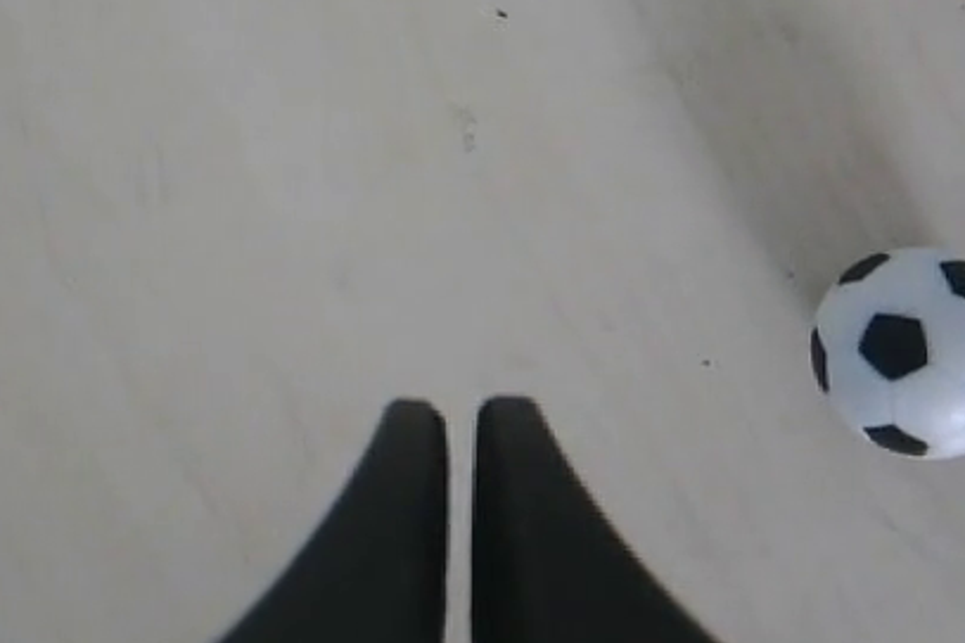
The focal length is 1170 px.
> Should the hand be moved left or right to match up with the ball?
For the ball, it's right.
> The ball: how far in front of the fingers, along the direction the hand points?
Looks like 60 mm.
